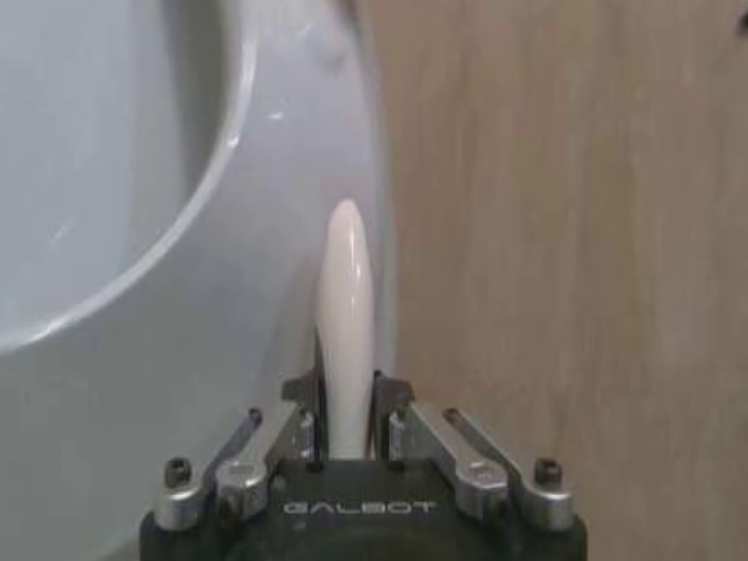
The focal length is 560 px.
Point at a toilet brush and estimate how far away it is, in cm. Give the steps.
Location: (344, 310)
Opposite edges: (317, 331), (373, 328)
Apparent size = sqrt((373 - 317)**2 + (331 - 328)**2) = 56 px
Actual size ~ 1.9 cm
Distance = focal length * actual size / apparent size = 560 * 1.9 / 56 = 19.0 cm
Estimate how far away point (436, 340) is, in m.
0.550
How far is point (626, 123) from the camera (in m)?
0.471
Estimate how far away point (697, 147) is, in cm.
43.4
